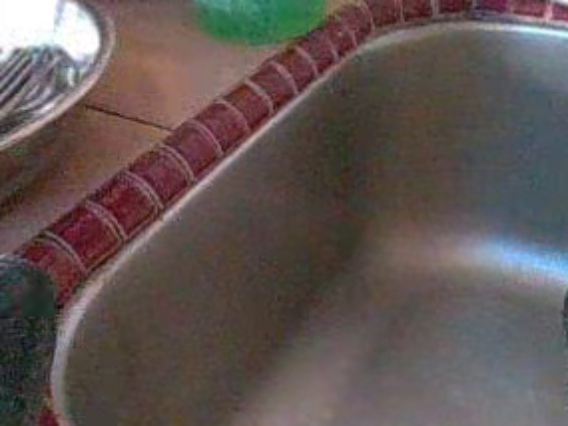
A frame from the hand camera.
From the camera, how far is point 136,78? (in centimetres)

About 31.7 cm.

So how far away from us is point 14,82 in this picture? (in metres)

About 0.297 m.

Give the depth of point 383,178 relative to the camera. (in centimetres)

About 41.3 cm.

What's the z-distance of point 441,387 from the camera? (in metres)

About 0.387 m.

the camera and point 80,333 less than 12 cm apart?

Nope.

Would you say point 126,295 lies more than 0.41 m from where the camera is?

Nope.

